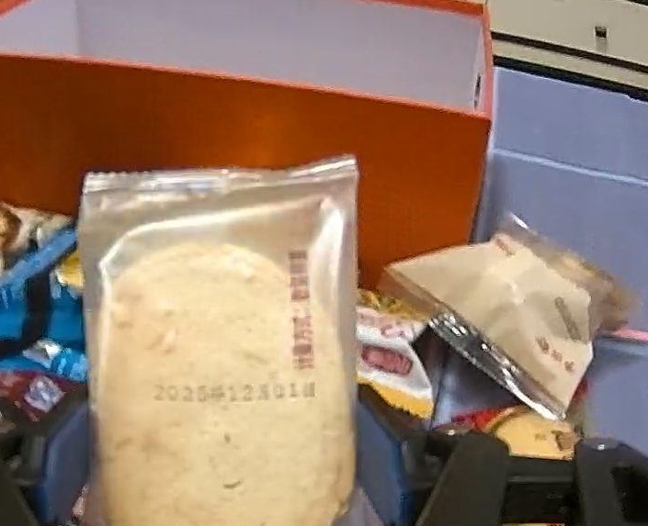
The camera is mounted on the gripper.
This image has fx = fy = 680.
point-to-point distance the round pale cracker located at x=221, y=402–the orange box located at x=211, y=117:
18.2 cm
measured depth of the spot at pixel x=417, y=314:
27.9 cm
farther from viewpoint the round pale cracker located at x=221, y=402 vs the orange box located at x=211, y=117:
the orange box
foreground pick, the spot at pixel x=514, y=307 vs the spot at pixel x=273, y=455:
the spot at pixel x=273, y=455
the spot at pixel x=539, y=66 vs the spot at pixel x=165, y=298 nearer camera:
the spot at pixel x=165, y=298
